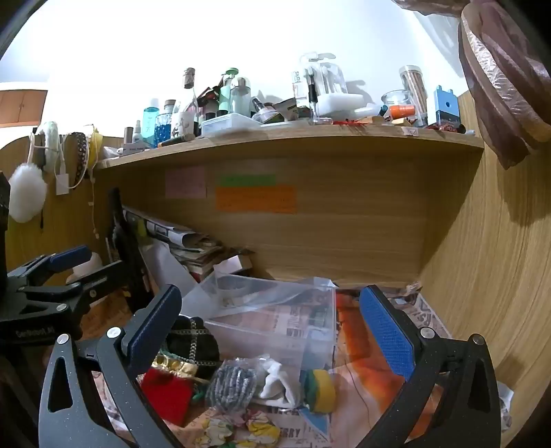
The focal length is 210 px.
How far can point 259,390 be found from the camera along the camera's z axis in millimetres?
203

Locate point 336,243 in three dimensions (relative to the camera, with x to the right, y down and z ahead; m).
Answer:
(0.154, 0.034, 0.475)

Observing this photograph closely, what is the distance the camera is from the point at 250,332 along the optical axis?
269 mm

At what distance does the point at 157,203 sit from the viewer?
1.946 feet

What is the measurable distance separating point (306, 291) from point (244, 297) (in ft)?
0.461

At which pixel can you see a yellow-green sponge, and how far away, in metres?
(321, 390), 0.190 metres

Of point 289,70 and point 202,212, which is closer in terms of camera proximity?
point 289,70

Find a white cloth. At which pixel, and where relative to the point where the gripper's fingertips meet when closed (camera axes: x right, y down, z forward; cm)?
(279, 378), offset (1.0, 13.6, 7.1)

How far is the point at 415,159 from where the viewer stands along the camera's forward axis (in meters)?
0.375

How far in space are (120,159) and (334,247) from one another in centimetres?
50.9

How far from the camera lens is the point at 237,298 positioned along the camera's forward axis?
458 mm

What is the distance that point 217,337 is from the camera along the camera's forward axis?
0.291 metres

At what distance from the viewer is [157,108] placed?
16.38 inches

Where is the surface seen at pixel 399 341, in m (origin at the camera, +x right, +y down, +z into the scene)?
(0.052, 0.045, 0.064)

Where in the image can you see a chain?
(193,344)

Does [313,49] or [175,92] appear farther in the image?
[175,92]

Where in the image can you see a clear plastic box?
(275,310)

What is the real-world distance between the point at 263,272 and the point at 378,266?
0.292 meters

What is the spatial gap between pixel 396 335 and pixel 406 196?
0.437 meters

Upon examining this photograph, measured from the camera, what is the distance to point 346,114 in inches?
10.50

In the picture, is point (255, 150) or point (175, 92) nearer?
point (255, 150)
